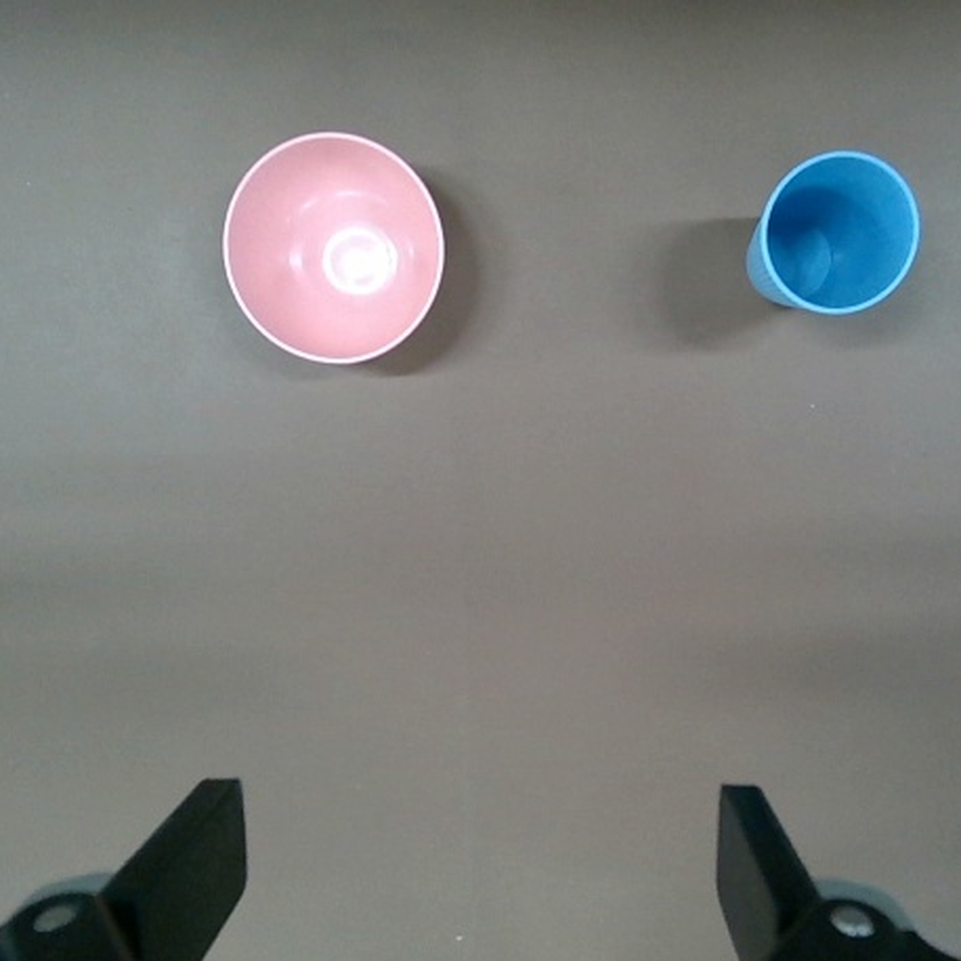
<question>Which direction must the blue cup be moved, horizontally, to be centred in the photograph?</question>
<answer>left</answer>
<question>Pick the pink bowl @ [332, 248] as your reference: is the blue cup to the left or to the right in the frame?</question>
<answer>right</answer>
<question>Would the gripper, opening to 33 centimeters, be too small for the pink bowl @ [332, 248]?</question>
<answer>No.</answer>
